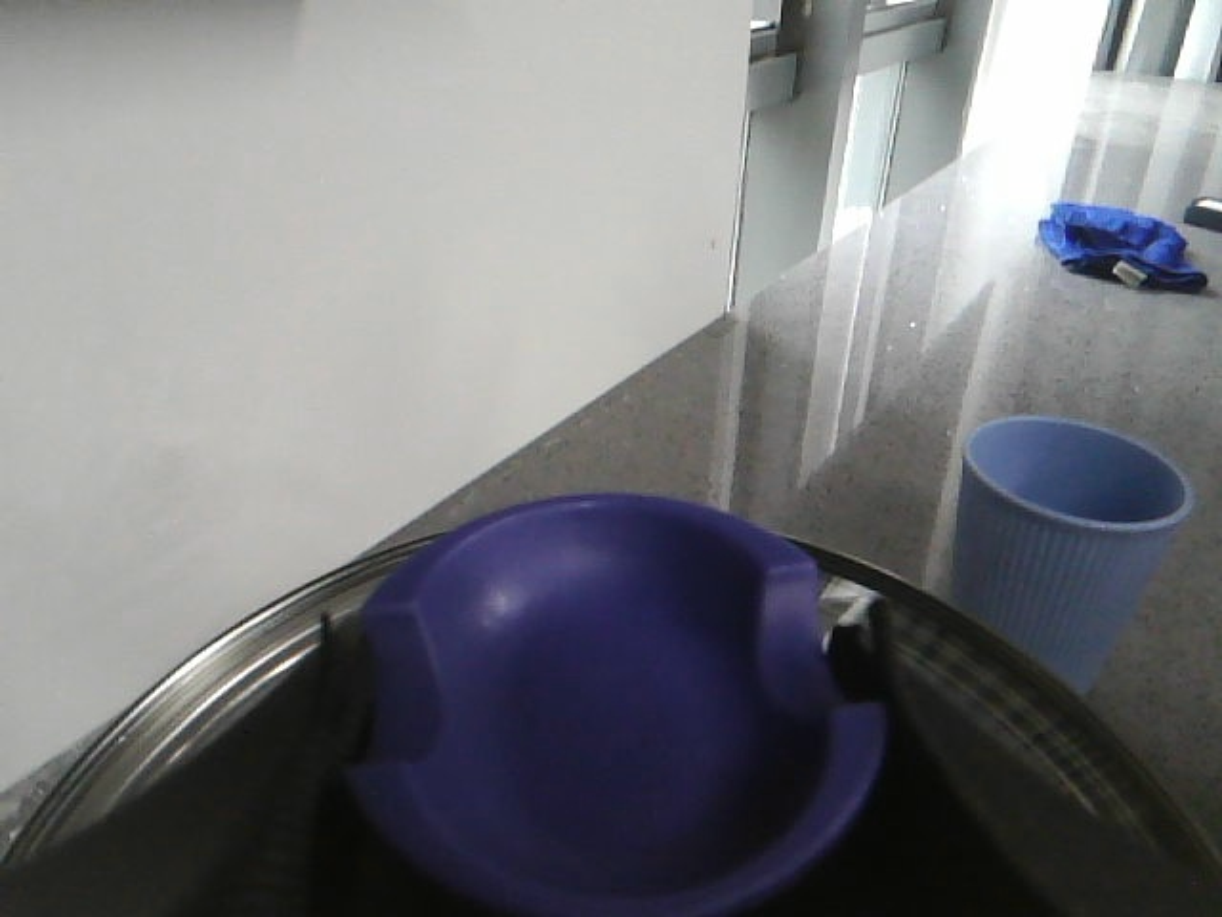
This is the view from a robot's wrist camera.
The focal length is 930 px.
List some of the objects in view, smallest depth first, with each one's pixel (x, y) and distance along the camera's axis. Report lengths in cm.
black object: [999, 791], 7.2 cm
round metal tray: [1024, 705], 16.2 cm
light blue cup: [1064, 526], 33.2 cm
blue cloth: [1135, 249], 87.8 cm

